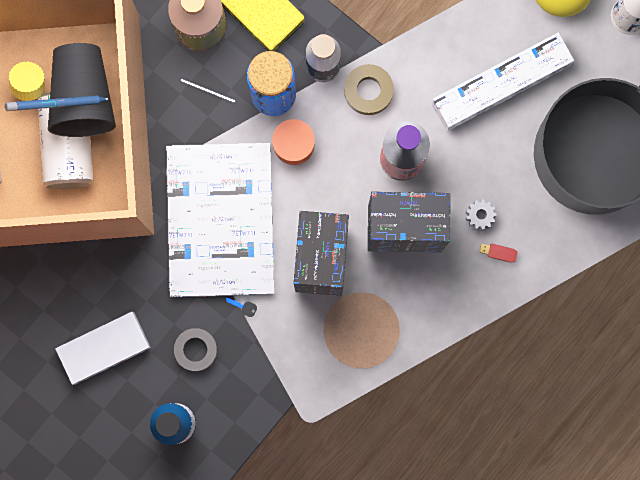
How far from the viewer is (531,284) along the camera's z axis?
7.448 feet

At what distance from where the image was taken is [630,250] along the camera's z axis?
9.549 ft

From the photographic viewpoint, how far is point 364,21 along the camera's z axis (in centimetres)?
295.0

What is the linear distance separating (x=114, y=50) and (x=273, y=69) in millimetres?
271

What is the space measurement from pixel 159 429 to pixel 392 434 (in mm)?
825

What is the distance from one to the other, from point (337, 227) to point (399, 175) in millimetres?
159

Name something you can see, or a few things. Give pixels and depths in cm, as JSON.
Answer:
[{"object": "pen", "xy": [53, 103], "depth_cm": 211.7}, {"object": "bottle", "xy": [172, 423], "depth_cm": 212.8}]

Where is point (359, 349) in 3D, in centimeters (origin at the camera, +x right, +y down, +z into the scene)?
(5.2, 14.5, 225.8)

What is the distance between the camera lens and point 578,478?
2873 mm

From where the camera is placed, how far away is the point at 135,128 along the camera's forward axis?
2.133 meters

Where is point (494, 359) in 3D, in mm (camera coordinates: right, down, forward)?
(296, 203, 2893)

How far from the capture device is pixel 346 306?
2.264 metres

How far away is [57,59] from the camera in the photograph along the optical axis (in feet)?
7.147

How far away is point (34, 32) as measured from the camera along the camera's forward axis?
2302mm

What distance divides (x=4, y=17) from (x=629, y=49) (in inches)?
32.85
